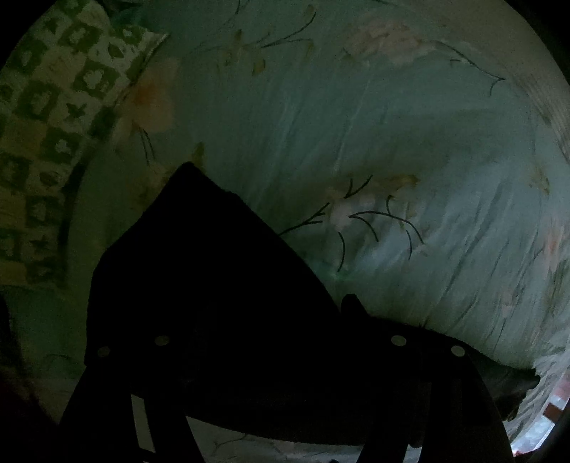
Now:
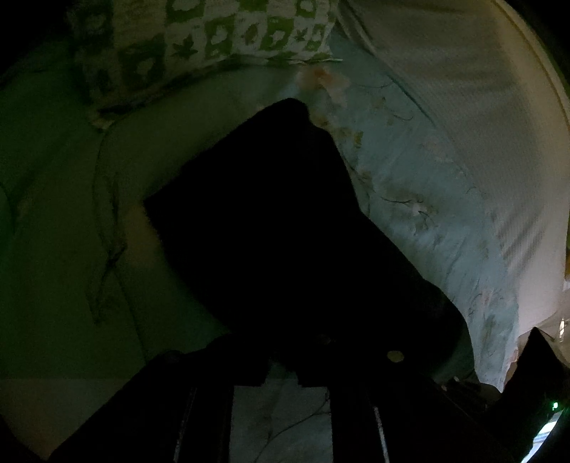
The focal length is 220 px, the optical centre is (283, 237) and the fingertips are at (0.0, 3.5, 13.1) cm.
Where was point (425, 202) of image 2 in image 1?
[375, 176]
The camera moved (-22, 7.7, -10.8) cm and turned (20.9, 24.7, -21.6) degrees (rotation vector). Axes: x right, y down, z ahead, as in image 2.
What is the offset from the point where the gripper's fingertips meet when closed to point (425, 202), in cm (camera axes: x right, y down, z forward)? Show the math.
In image 1: (375, 176)
Lens distortion: too large to triangulate
Depth ≈ 26.6 cm
Right of the camera ≈ 20.3 cm
Down from the camera ≈ -5.0 cm
From the fingertips = (right, down, depth) - fingertips = (20.3, -5.0, 26.6) - (0.0, 3.5, 13.1) = (20.3, -8.5, 13.5) cm
Between the fingers? no
